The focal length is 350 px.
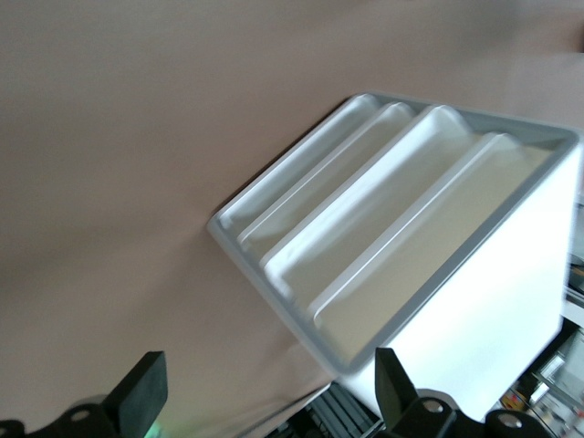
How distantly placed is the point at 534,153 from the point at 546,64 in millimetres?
600

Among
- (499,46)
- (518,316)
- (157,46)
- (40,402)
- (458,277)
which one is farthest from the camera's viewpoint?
(499,46)

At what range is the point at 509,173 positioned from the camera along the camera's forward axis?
0.303m

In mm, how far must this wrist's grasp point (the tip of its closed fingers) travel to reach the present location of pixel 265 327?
458

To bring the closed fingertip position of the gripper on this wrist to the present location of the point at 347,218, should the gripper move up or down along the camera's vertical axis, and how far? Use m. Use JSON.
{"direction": "up", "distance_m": 0.067}

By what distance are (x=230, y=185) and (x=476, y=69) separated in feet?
1.621

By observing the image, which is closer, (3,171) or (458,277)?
(458,277)

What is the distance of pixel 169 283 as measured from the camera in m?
0.467

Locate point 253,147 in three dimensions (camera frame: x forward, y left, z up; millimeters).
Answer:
(450, 53, 96)

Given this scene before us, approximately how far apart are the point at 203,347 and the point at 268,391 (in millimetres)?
216

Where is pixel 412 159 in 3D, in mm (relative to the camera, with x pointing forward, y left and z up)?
(375, -126, 68)

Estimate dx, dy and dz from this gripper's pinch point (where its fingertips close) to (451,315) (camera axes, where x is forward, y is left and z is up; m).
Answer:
(0.120, -0.137, -0.012)

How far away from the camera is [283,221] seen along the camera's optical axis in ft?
1.340

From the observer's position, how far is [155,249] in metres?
0.437

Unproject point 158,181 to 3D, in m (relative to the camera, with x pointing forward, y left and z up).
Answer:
(0.403, 0.156, 0.048)

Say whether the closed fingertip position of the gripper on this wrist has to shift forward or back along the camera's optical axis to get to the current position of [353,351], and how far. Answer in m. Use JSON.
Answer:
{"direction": "forward", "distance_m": 0.098}

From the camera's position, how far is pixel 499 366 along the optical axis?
0.427m

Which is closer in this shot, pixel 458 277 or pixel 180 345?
pixel 458 277

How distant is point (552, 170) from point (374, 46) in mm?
304

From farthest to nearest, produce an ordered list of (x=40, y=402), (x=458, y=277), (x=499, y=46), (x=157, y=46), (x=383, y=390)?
(x=499, y=46), (x=40, y=402), (x=157, y=46), (x=458, y=277), (x=383, y=390)

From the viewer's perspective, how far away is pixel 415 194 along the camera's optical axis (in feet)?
1.139

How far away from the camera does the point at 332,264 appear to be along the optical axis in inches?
13.44

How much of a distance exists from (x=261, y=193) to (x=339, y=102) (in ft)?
0.562

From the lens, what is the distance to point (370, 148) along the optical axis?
425mm

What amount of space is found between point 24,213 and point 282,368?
1.655 ft

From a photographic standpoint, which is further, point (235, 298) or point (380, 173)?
point (235, 298)

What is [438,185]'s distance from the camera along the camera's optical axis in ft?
1.083
